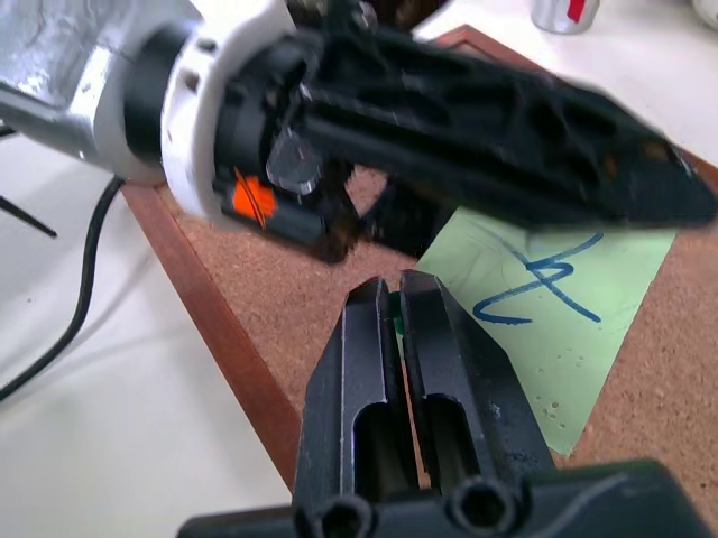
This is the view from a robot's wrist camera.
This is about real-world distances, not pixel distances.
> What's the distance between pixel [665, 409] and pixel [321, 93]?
approximately 21.6 centimetres
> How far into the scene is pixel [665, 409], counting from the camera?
approximately 20.4 centimetres
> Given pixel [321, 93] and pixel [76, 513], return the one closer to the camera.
pixel [321, 93]
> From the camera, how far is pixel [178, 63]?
approximately 9.5 centimetres
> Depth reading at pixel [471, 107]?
approximately 8.7 centimetres
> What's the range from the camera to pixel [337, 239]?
approximately 10.6 centimetres
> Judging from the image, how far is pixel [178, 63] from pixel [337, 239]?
approximately 5.2 centimetres
